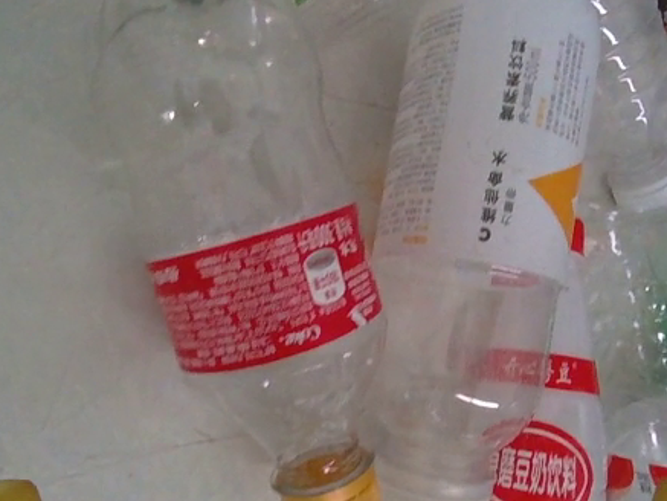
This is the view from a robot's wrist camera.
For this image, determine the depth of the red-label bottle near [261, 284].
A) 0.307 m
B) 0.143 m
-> B)
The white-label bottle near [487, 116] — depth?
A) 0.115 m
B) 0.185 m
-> B)
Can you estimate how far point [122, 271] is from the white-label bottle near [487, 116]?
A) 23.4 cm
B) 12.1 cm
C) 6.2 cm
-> B)
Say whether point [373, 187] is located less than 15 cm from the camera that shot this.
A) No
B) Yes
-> A)
